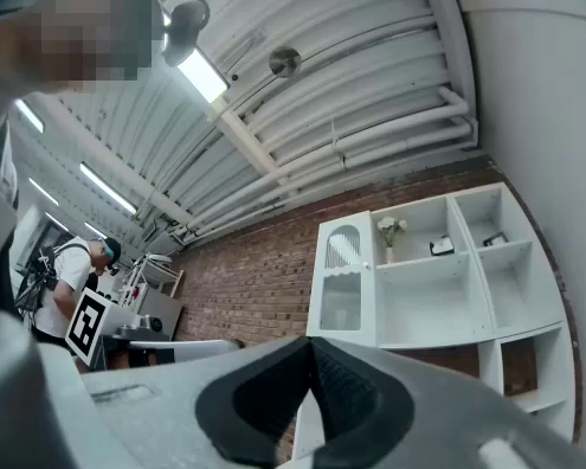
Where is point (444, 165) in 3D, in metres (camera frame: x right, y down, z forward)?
(1.249, -0.606, 1.152)

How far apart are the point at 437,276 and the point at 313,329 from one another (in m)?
0.641

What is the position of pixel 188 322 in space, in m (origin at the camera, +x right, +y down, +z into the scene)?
(-1.389, 1.129, 2.049)

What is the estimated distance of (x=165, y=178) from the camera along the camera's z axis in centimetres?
254.9

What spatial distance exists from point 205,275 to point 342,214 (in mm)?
2089

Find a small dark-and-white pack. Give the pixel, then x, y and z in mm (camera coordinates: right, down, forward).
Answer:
(443, 248), at (591, 48, 565)

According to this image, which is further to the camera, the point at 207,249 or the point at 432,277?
the point at 207,249

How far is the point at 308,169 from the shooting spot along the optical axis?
5.380 ft

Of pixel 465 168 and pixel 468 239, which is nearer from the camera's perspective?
pixel 468 239

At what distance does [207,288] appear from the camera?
2.200 meters

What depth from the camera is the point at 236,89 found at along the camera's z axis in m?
1.393

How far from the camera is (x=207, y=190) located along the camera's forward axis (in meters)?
2.665

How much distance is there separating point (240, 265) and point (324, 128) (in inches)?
66.99

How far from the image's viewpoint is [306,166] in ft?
5.013

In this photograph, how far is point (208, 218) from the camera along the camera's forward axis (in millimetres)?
2591

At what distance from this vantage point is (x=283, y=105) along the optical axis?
1490 millimetres

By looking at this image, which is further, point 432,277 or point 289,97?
point 289,97

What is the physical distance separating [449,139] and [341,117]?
934 millimetres
